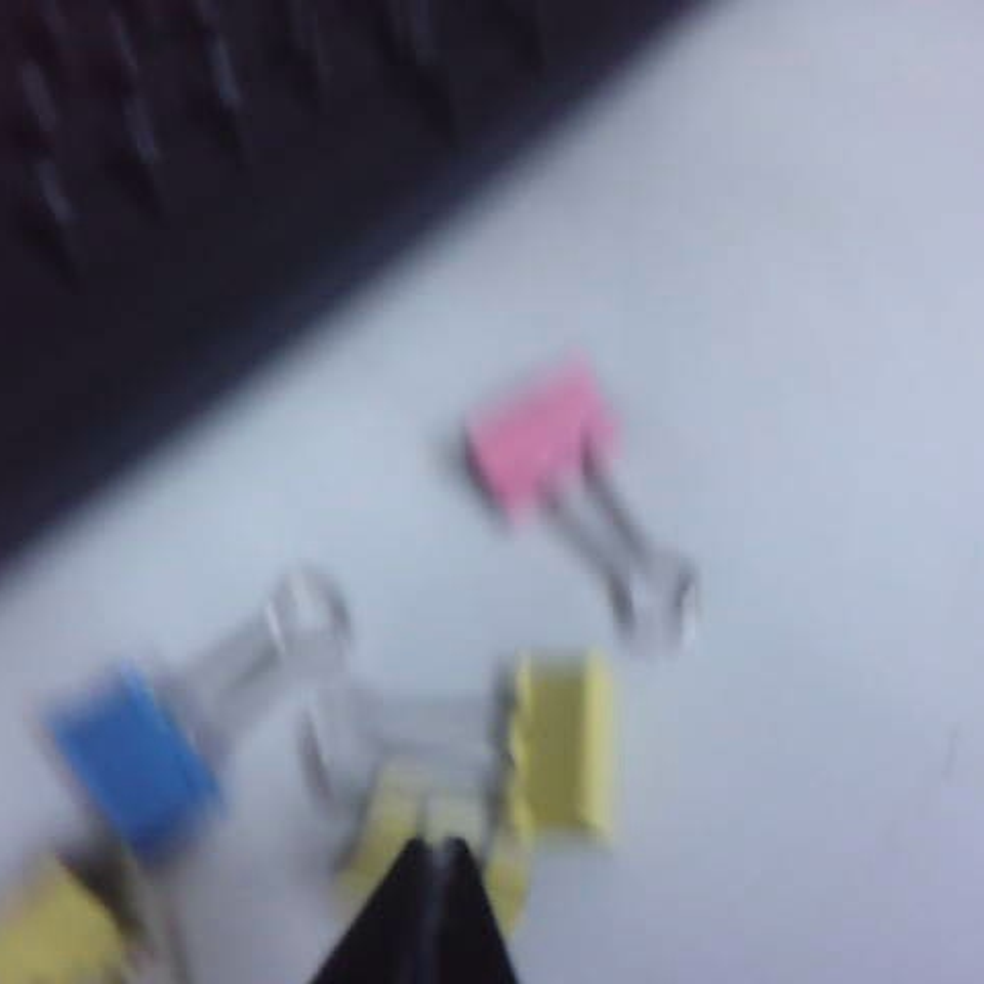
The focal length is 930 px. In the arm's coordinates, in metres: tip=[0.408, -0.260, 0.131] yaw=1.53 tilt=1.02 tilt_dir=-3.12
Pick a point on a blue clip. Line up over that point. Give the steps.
Blue clip: pixel (132, 753)
Where the gripper would land: (502, 919)
Gap right in the picture ≈ -0.058 m
Gap up in the picture ≈ 0.023 m
Picture right, in the arm's axes = (cos(yaw), sin(yaw)) = (cos(1.53), sin(1.53)) = (0.041, 0.999)
Picture up, in the arm's axes = (-sin(yaw), cos(yaw)) = (-0.999, 0.041)
Move = gap right * picture right + gap up * picture up = -0.058 * (0.041, 0.999) + 0.023 * (-0.999, 0.041) = (-0.025, -0.057) m
New position = tip + move = (0.408, -0.260) + (-0.025, -0.057) = (0.383, -0.317) m
Length of the move = sqrt((-0.025)^2 + (-0.057)^2) = 0.062 m
Lined up before the move (within 0.02 m)? 0.062 >= 0.02, so no
